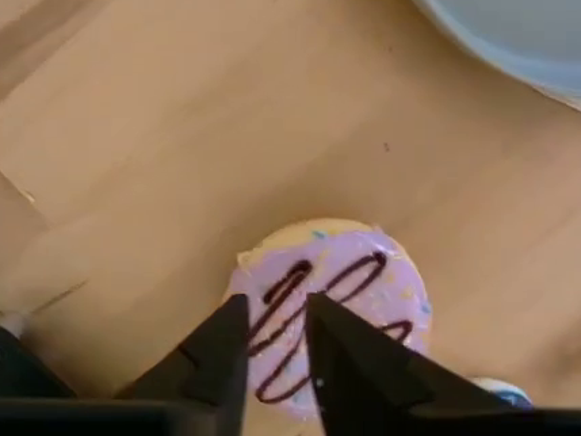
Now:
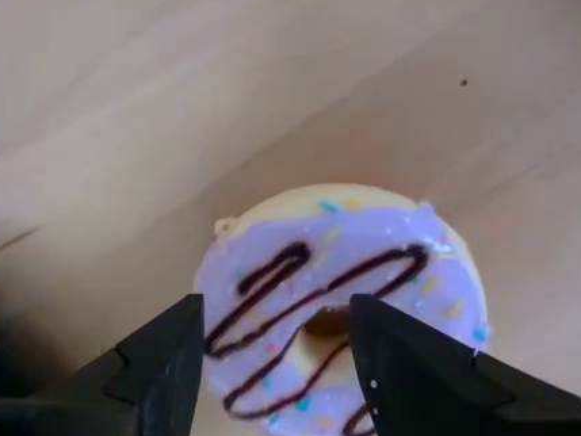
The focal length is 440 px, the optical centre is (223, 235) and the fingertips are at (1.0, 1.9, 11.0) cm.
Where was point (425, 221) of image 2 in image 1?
[379, 237]
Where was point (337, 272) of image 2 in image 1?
[331, 277]
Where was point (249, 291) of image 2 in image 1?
[273, 299]
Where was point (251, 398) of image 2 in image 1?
[278, 384]
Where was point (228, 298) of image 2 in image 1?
[258, 306]
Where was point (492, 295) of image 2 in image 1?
[428, 282]
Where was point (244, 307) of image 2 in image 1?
[270, 311]
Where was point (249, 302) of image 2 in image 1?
[274, 307]
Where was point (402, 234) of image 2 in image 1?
[368, 246]
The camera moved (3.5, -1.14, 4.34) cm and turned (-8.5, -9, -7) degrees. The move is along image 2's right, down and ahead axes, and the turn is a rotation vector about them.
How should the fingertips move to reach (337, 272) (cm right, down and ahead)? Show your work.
Same point in image 1: (331, 277)
Lens distortion: small
Without the rotation = (331, 277) rotated by (8.5, 9, 7) degrees = (405, 230)
Shift in x = 405 - 337 = 68 px
Pixels from centre = 405 - 223 = 182 px
Depth = (focal length * move right - pixels from centre * move ahead) / shift = (440 * 3.5 - 182 * 4.34) / 68 = (1540 - 789.88) / 68 = 750.12 / 68 = 11.0 cm
Right of the camera = (x - centre x) * depth / focal length = (337 - 223) * 11.0 / 440 = 2.9 cm
Down from the camera = (y - centre y) * depth / focal length = (272 - 235) * 11.0 / 440 = 0.9 cm
Offset = (right, down, depth) - fingertips = (2.9, 0.9, 11.0) - (1.0, 1.9, 11.0) = (1.9, -1.0, 0.0) cm
Would the fingertips close on that exact spot? yes
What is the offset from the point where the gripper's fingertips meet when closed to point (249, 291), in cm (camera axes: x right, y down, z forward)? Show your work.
Same point in image 1: (273, 299)
Lens distortion: small
Without the rotation = (273, 299) rotated by (8.5, 9, 7) degrees = (339, 244)
Shift in x = 339 - 249 = 90 px
Pixels from centre = 339 - 223 = 116 px
Depth = (focal length * move right - pixels from centre * move ahead) / shift = (440 * 3.5 - 116 * 4.34) / 90 = (1540 - 503.44) / 90 = 1036.56 / 90 = 11.5 cm
Right of the camera = (x - centre x) * depth / focal length = (249 - 223) * 11.5 / 440 = 0.7 cm
Down from the camera = (y - centre y) * depth / focal length = (291 - 235) * 11.5 / 440 = 1.5 cm
Offset = (right, down, depth) - fingertips = (0.7, 1.5, 11.5) - (1.0, 1.9, 11.0) = (-0.3, -0.4, 0.5) cm
Would the fingertips close on that exact spot? maybe
